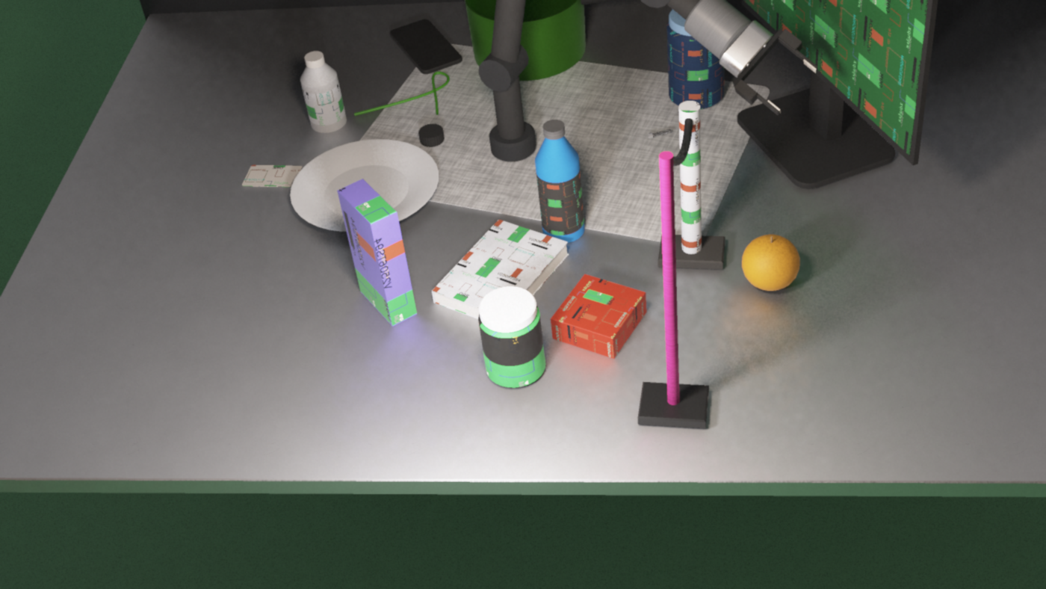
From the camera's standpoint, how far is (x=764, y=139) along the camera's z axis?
2138mm

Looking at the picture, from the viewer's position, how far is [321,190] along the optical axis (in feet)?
7.070

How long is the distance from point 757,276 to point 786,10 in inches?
18.32

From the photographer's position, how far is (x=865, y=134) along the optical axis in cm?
212.4

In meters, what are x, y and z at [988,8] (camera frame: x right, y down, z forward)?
(0.795, -0.488, 2.371)

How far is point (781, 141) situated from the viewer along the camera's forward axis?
213.0 centimetres

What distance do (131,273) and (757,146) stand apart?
967 mm

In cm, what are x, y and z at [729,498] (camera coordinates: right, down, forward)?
(38.9, 38.5, 261.5)

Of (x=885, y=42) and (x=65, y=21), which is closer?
(x=885, y=42)

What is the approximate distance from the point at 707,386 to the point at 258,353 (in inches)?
24.17

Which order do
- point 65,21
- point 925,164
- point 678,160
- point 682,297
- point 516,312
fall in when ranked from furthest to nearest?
1. point 65,21
2. point 925,164
3. point 682,297
4. point 516,312
5. point 678,160

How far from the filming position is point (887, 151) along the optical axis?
2.087 m

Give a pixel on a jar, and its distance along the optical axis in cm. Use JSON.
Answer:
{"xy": [692, 67], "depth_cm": 217.0}

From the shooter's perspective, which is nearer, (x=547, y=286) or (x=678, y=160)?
(x=678, y=160)

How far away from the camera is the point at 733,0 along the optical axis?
2.467m

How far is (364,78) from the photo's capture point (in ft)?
7.845

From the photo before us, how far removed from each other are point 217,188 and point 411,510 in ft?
2.608

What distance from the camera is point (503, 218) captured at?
81.61 inches
